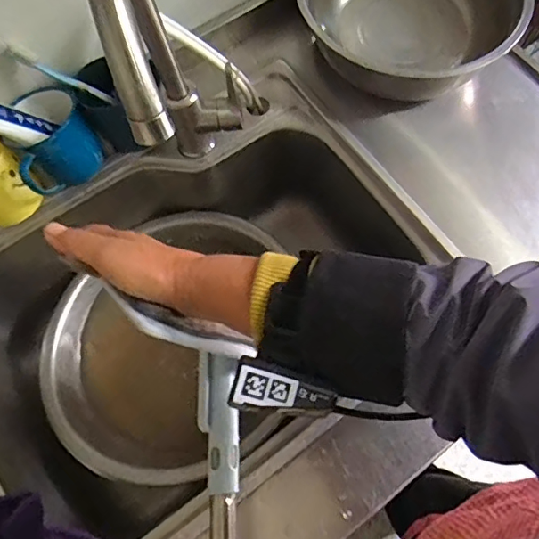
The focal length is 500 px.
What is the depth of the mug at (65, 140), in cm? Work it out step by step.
Edges: (26, 93), (77, 186)
Actual size: about 12.6 cm
Size in pixels = sqrt((77 - 26)^2 + (186 - 93)^2) = 106 px
Distance = focal length * actual size / size in pixels = 500 * 12.6 / 106 = 59.4 cm
